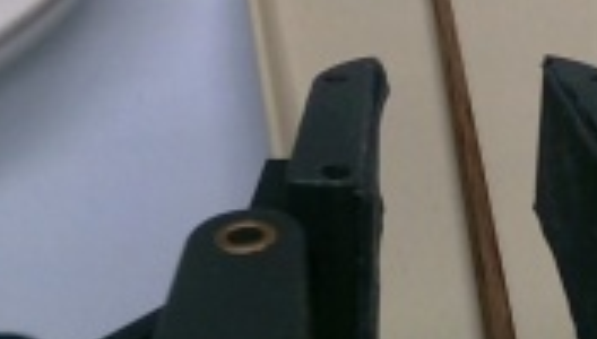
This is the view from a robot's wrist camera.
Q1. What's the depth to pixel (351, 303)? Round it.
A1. 0.08 m.

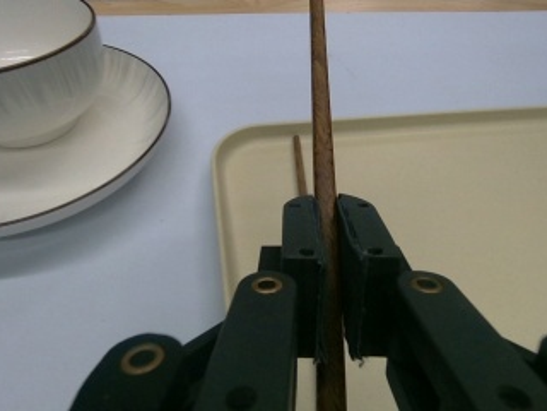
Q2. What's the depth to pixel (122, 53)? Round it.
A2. 0.28 m.

